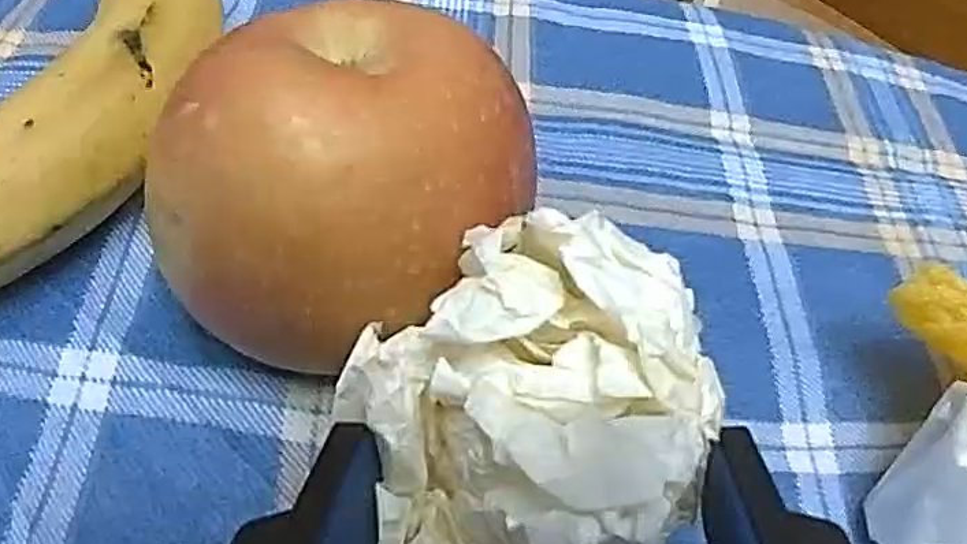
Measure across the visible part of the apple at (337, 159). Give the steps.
True size: about 6.8 cm
Endpoints: (190, 316), (463, 26)
Size in the image = sqrt((463 - 190)^2 + (316 - 26)^2) = 398 px
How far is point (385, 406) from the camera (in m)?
0.110
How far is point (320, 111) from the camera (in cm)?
12.1
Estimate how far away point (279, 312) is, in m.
0.123
